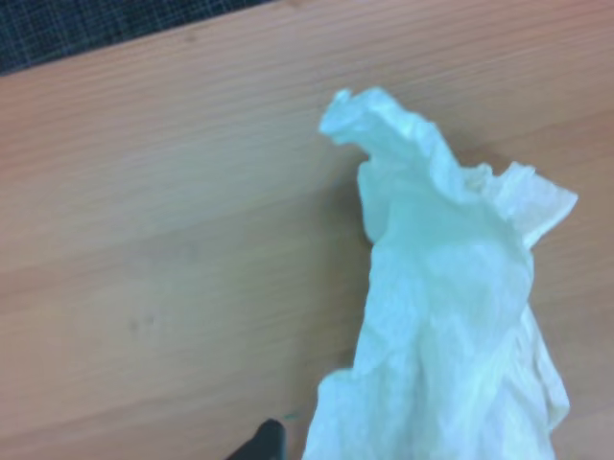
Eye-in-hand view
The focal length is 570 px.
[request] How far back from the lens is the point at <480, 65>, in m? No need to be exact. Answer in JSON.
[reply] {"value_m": 0.19}
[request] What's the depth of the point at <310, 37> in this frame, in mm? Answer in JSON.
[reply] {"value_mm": 185}
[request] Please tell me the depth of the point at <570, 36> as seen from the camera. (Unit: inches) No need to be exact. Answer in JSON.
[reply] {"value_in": 7}
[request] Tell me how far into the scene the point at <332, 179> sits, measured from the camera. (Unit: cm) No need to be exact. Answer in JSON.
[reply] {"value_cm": 19}
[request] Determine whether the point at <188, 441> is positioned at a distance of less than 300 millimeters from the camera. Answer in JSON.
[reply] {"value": true}
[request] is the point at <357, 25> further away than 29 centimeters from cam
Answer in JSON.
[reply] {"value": false}
